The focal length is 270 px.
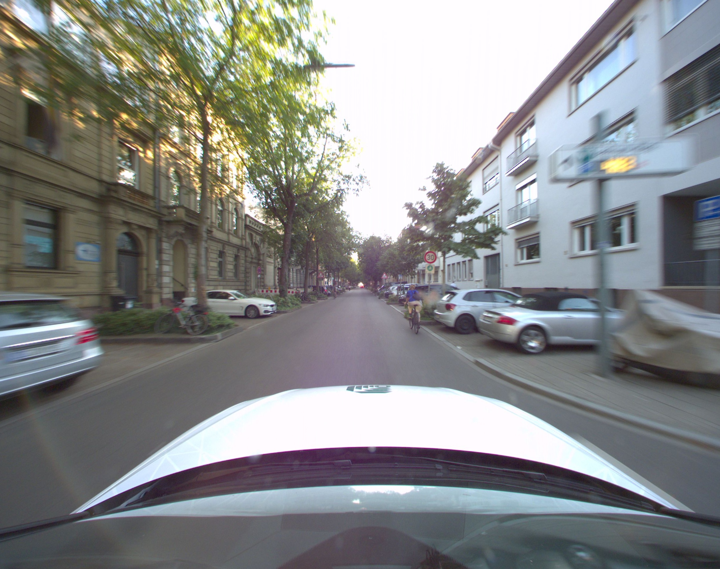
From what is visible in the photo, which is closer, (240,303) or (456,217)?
(456,217)

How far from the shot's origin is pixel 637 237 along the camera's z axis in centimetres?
880

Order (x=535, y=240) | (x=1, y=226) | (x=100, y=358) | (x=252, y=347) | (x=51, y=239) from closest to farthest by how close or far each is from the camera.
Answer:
(x=100, y=358) → (x=252, y=347) → (x=1, y=226) → (x=51, y=239) → (x=535, y=240)

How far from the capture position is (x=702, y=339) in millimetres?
3643

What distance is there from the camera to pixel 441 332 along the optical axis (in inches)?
352

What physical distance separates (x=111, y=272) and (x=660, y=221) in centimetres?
1995

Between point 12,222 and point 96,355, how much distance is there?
8674mm

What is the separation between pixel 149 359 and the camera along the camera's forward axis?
5.97 m

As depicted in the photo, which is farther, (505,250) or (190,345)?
(505,250)

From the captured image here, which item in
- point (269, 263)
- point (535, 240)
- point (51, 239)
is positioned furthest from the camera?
point (269, 263)

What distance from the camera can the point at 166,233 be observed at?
47.5ft

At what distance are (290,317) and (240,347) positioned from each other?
20.8 feet

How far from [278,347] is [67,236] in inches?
388

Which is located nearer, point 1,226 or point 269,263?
point 1,226

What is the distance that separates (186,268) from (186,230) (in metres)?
2.29

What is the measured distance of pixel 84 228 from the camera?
1055 centimetres

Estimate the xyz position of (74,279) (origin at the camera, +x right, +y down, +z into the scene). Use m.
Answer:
(-10.93, -0.14, 10.13)

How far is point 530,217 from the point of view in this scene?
1363 centimetres

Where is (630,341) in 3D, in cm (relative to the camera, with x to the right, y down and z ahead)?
(417, 90, 424)

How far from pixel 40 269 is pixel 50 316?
28.4 feet

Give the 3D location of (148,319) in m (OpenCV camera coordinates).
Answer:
(-6.67, 1.12, 8.30)

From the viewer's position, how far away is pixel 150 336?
7573mm

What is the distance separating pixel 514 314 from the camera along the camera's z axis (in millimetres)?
6222
